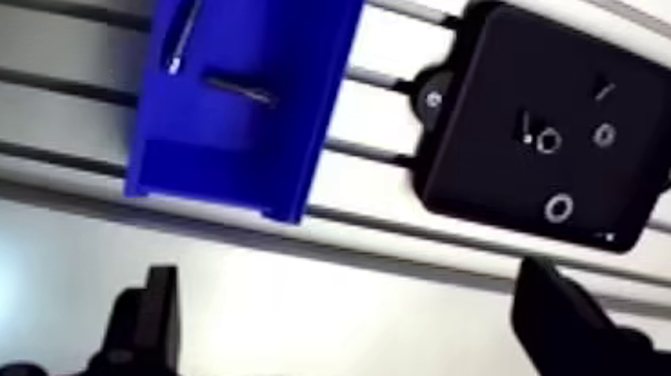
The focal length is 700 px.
Say whether the point at column 466, row 253 sits closer to the lens than the point at column 388, row 89 does.

Nope

Find a blue bin. Give the pixel, then the depth in cm. Not visible? Then just say 'N/A'.

column 280, row 17, 41.4cm

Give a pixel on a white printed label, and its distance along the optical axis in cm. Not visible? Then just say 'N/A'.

N/A

